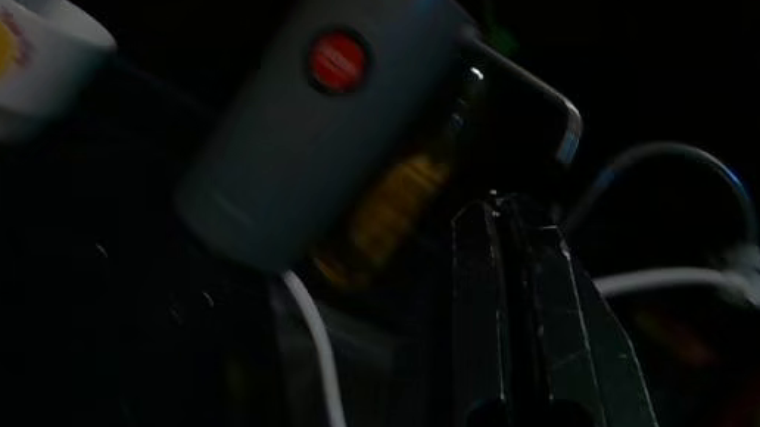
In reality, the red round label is 4.2 cm wide.
